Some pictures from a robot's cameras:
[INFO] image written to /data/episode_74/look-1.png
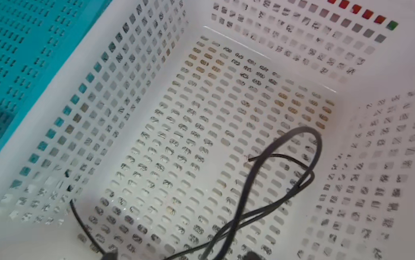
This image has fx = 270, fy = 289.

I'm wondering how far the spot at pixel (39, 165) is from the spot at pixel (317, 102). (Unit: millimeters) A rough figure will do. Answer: around 279 millimeters
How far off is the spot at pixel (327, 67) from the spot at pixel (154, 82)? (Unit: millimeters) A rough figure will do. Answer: around 185 millimeters
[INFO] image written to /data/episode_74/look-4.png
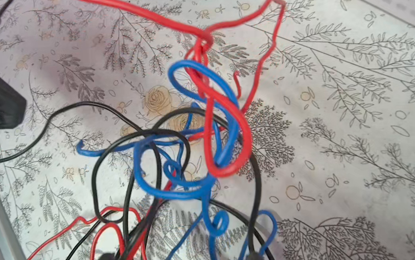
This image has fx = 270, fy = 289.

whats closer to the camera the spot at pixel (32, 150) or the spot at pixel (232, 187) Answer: the spot at pixel (232, 187)
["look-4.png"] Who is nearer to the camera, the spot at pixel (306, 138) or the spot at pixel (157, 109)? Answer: the spot at pixel (306, 138)
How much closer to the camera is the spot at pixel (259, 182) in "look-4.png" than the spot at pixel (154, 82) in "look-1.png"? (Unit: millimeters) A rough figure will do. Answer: 87 millimeters
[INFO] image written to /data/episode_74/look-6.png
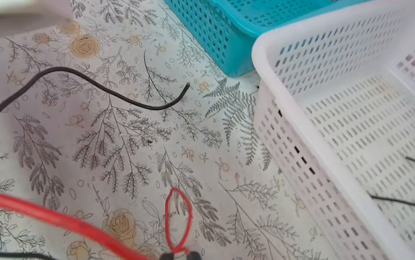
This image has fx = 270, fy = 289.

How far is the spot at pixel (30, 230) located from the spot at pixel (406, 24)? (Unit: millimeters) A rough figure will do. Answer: around 519 millimeters
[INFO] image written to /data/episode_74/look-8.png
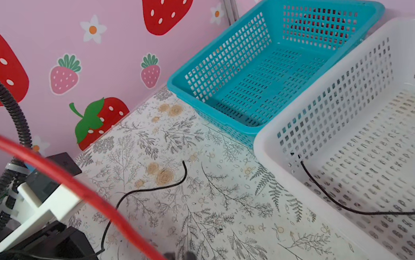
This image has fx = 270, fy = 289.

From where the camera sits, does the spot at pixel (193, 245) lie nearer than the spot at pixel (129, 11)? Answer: yes
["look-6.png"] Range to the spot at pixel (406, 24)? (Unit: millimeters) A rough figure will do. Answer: around 404 millimeters
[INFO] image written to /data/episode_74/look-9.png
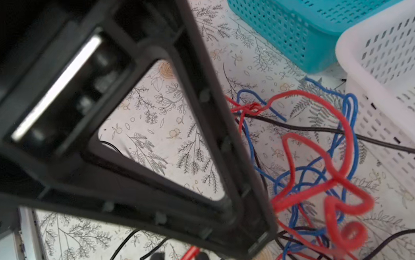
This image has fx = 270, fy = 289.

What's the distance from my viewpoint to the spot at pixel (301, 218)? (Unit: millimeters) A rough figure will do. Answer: around 290 millimeters
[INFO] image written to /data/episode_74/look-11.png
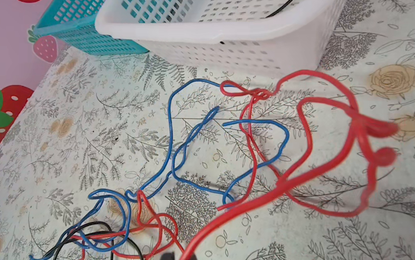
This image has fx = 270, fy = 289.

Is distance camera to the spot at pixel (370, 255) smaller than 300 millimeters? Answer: yes
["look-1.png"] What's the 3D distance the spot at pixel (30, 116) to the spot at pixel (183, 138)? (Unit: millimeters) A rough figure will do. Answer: around 147 millimeters
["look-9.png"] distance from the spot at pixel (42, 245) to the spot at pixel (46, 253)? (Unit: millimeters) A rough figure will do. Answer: around 14 millimeters
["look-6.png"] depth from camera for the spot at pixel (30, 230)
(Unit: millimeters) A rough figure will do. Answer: around 219 millimeters
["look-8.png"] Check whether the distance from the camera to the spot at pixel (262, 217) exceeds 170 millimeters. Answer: yes
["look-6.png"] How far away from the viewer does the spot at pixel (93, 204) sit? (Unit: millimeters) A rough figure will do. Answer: around 243 millimeters
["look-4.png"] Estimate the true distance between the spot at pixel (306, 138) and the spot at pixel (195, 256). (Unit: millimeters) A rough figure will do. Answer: around 117 millimeters
